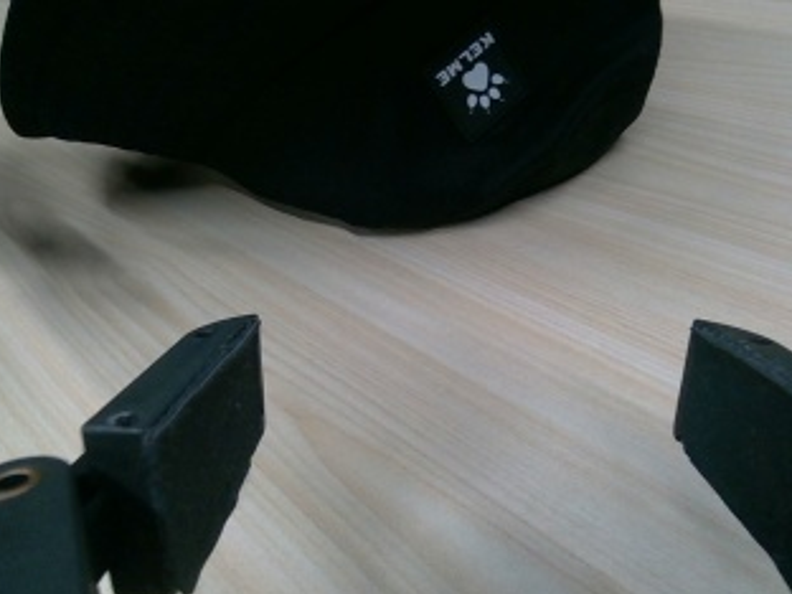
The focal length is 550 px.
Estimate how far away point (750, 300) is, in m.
0.173
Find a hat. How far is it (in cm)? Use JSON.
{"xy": [298, 87], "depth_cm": 19.1}
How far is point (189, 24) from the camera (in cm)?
17.2
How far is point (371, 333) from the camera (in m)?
0.177
